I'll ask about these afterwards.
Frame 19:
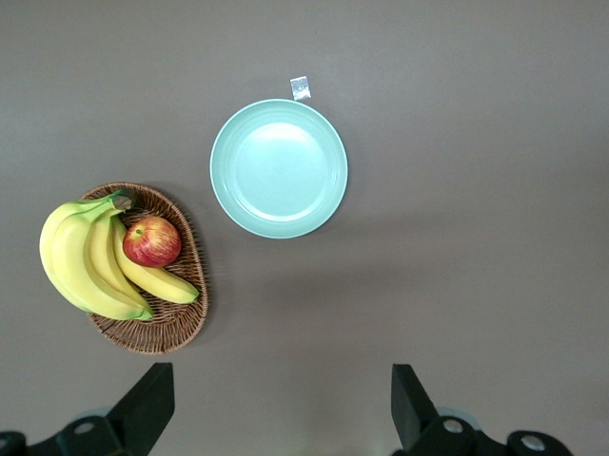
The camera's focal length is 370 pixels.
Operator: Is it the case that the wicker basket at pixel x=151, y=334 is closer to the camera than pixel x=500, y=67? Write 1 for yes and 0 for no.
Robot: 0
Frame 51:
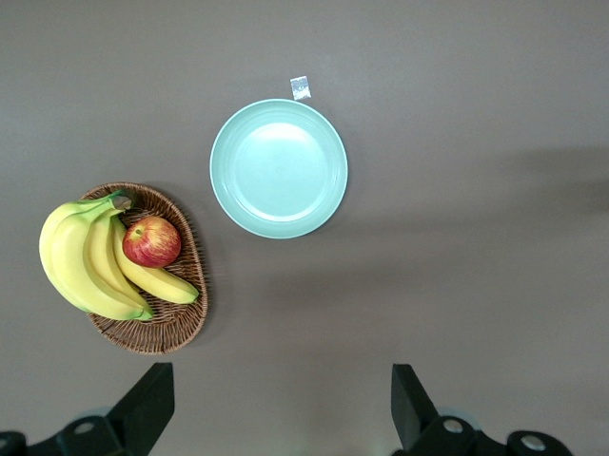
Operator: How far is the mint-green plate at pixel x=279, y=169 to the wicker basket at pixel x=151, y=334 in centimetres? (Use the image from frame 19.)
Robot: 34
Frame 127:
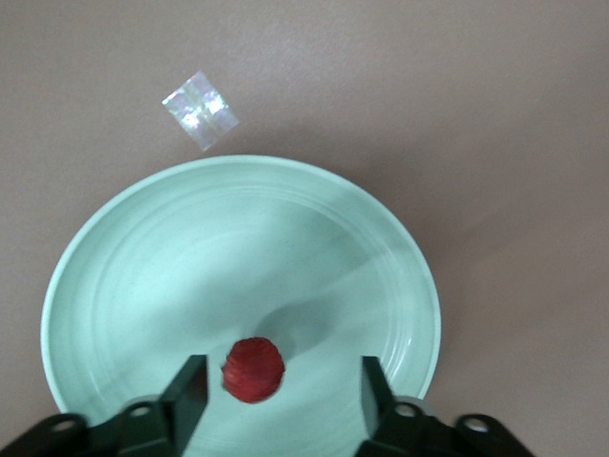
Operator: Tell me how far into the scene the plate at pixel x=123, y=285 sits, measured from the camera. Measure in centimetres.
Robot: 19
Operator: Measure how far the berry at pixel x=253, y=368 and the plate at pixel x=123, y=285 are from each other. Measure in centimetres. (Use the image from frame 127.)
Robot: 8
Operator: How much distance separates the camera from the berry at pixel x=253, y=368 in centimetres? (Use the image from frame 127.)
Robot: 19
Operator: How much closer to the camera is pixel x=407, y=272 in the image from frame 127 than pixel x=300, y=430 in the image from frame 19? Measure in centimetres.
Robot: 45
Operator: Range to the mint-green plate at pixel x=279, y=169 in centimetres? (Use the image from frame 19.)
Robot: 54
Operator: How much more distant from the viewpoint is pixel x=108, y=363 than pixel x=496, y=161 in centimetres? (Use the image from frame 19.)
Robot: 11
